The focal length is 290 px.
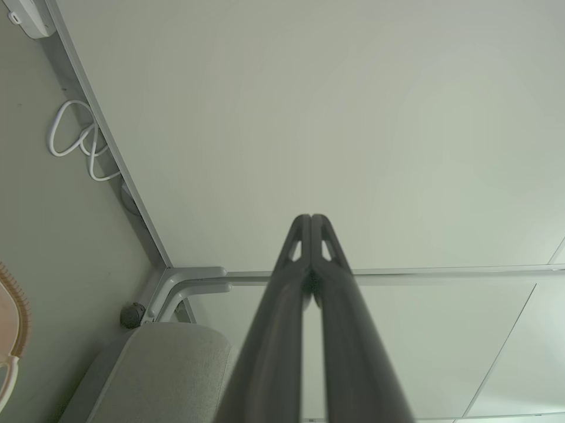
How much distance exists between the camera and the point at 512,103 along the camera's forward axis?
1.738ft

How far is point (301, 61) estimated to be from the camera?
54.3cm

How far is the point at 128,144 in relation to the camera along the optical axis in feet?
2.275

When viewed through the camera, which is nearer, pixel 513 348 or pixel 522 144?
pixel 522 144

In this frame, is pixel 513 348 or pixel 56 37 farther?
pixel 513 348

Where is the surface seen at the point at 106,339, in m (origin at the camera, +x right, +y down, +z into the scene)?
(-0.437, 0.321, 0.767)

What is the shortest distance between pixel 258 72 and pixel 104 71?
1.010 feet

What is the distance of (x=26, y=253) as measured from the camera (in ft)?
1.880

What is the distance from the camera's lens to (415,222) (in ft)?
2.440

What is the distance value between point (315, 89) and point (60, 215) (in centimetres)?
59.6

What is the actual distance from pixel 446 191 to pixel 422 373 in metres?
0.913

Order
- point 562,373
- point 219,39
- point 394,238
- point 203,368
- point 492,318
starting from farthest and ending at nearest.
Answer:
1. point 562,373
2. point 492,318
3. point 394,238
4. point 203,368
5. point 219,39

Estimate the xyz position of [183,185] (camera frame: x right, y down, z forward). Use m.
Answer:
(-0.242, -0.065, 0.748)

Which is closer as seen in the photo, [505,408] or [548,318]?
[548,318]

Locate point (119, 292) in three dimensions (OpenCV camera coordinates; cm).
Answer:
(-43.2, 21.8, 82.3)

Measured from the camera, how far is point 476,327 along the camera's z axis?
939 mm

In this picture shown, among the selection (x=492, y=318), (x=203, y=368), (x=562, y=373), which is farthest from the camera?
(x=562, y=373)

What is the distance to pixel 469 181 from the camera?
64.8 centimetres

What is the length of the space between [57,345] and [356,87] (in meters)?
0.808

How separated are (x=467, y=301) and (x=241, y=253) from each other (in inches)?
28.81

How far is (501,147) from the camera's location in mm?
587

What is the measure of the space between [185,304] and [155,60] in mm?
797

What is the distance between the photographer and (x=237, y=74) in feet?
1.873
